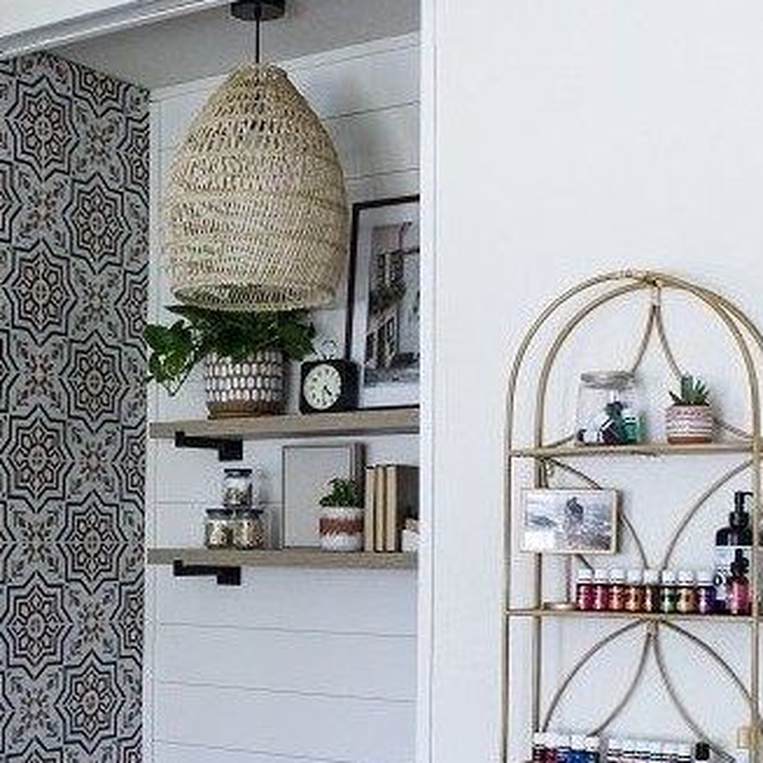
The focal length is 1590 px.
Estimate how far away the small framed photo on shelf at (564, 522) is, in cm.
253.3
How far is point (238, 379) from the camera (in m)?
3.605
